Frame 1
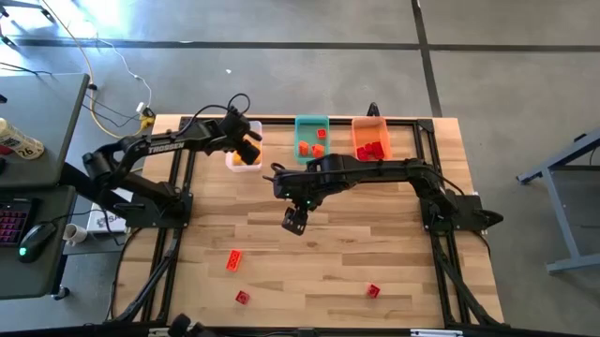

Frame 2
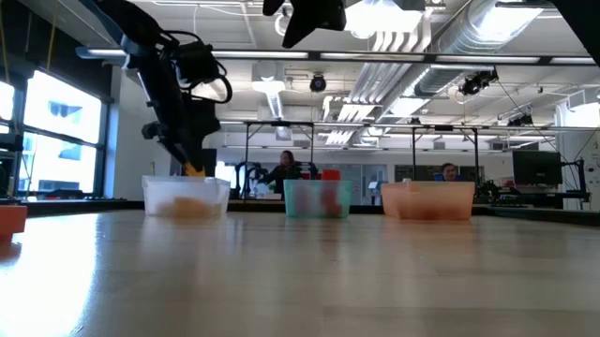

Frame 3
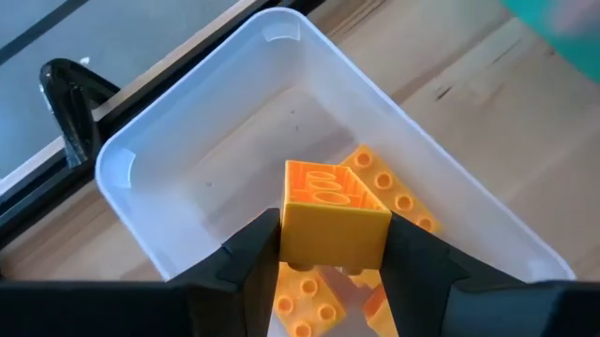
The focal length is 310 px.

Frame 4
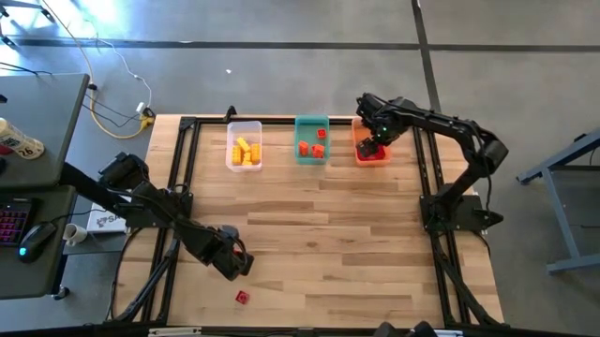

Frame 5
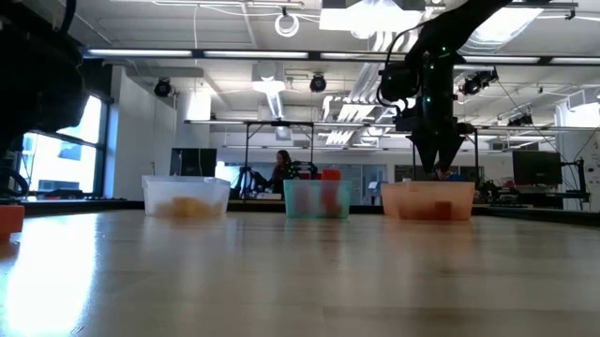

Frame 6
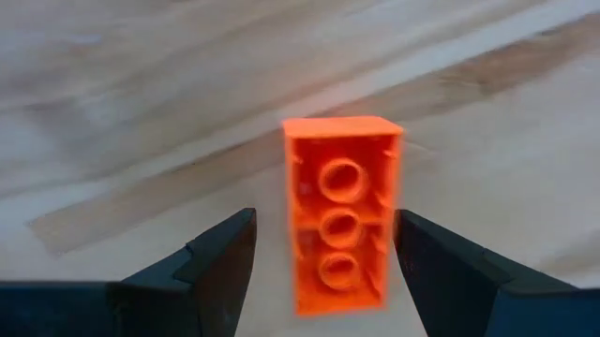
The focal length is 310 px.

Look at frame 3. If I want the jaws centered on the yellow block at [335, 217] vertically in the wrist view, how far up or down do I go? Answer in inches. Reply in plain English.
That's 0.5 in up, gripper frame.
